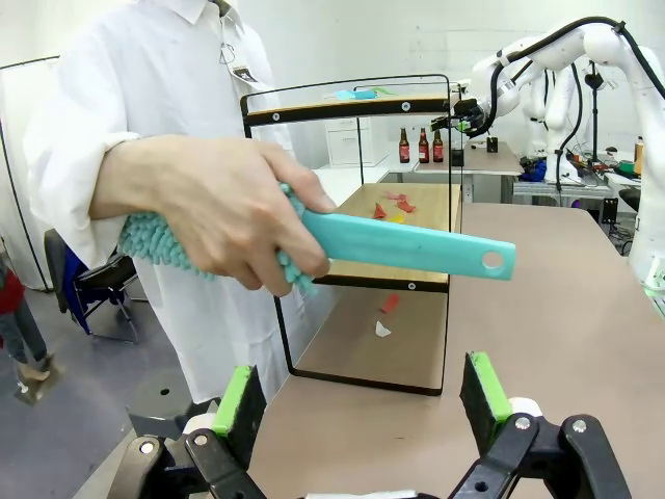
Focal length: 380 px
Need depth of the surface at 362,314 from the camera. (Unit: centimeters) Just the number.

62.9

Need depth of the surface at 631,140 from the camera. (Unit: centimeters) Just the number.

257.1

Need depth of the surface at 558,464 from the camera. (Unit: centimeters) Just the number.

7.9

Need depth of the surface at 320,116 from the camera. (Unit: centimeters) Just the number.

33.8

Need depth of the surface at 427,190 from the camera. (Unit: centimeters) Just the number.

68.7

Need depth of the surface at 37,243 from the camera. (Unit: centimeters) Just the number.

230.9

